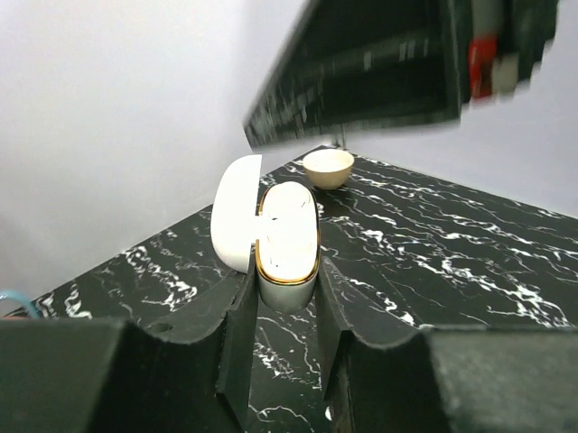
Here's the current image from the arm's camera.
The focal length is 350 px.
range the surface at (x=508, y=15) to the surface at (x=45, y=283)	0.74 meters.
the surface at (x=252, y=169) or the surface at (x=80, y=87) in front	The surface at (x=252, y=169).
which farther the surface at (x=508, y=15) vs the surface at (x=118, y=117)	The surface at (x=118, y=117).
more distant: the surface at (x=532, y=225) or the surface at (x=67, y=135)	The surface at (x=532, y=225).
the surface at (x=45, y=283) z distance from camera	0.62 meters.
